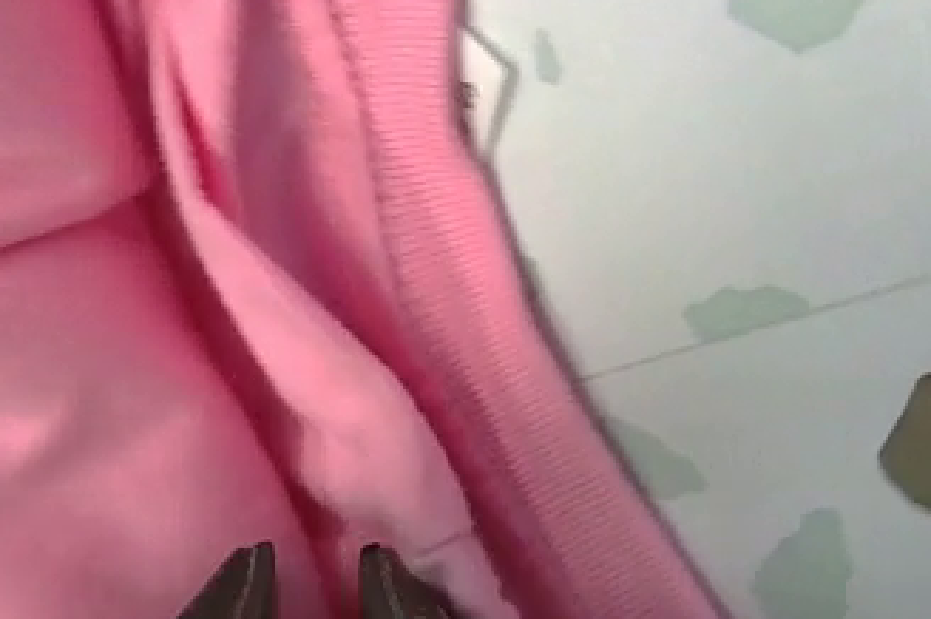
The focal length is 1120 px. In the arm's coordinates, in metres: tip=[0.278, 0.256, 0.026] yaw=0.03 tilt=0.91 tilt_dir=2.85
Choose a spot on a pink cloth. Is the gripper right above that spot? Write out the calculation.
Pink cloth: pixel (63, 32)
Spot straight below the gripper: (317, 572)
Offset right in the image ≈ -0.040 m
Offset up in the image ≈ 0.063 m
Image right, in the arm's axes = (cos(yaw), sin(yaw)) = (cos(0.03), sin(0.03)) = (1.000, 0.030)
Image up, in the arm's axes = (-sin(yaw), cos(yaw)) = (-0.030, 1.000)
Move = offset right × image right + offset up × image up = -0.040 × (1.000, 0.030) + 0.063 × (-0.030, 1.000) = (-0.042, 0.062) m
Target = tip + move = (0.278, 0.256) + (-0.042, 0.062) = (0.236, 0.318) m
Length of the move = √((-0.042)² + 0.062²) = 0.075 m
Lined up (within 0.02 m)? 0.075 ≥ 0.02, so no
